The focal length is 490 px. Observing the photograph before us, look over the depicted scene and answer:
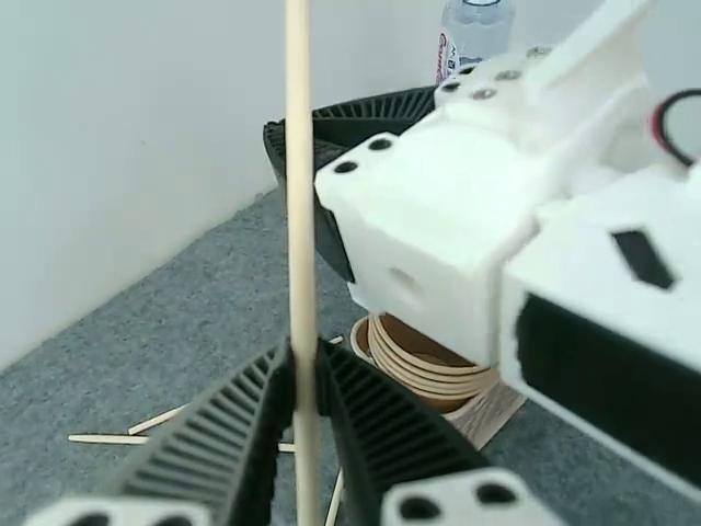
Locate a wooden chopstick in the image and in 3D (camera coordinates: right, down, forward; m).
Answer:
(296, 164), at (-0.013, -0.025, 0.122)

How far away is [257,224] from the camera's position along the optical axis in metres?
0.510

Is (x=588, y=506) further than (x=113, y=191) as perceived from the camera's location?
No

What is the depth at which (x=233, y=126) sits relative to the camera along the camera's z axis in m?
0.555

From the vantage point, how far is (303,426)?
129mm

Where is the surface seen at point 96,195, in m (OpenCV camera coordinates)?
(-0.245, -0.067, 0.484)

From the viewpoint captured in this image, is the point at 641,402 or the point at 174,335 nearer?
the point at 641,402

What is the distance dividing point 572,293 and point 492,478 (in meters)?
0.033

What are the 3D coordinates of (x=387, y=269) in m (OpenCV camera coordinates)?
(0.009, 0.001, 0.115)

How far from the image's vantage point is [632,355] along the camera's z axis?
7.7 centimetres

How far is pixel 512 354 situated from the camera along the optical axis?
0.099m

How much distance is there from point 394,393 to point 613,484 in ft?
1.067

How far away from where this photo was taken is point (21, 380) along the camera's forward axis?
0.418 meters

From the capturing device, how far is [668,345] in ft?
0.237

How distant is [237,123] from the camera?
55.7 centimetres

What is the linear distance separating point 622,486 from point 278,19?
52.7cm

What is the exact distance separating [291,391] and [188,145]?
463 mm

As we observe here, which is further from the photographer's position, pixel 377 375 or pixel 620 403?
pixel 377 375
